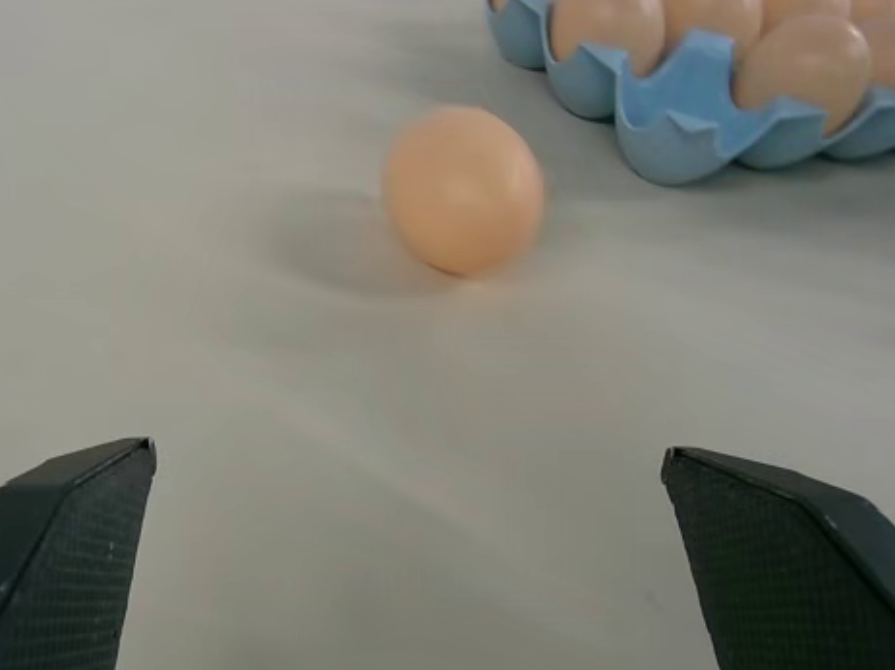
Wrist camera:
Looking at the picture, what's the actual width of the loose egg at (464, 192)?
The loose egg at (464, 192) is roughly 4.1 cm across.

